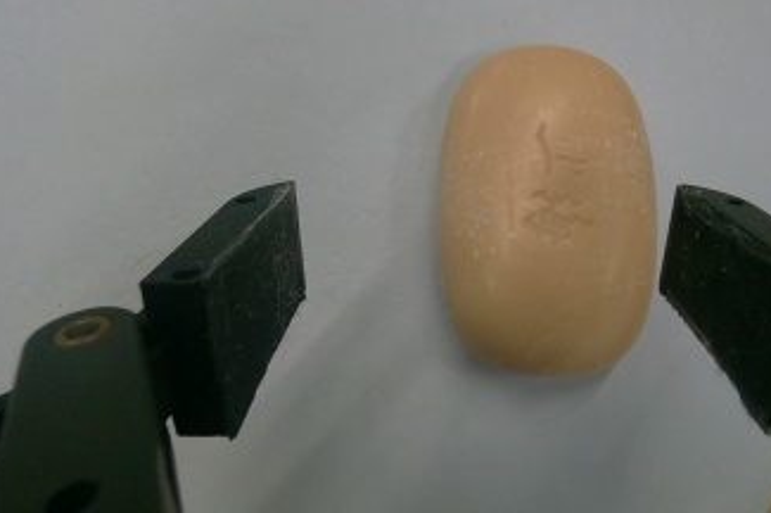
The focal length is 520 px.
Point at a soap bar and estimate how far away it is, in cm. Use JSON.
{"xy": [546, 212], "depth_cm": 12.8}
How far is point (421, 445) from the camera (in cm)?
13.7
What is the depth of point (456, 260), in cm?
13.2
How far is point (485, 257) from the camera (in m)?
0.13
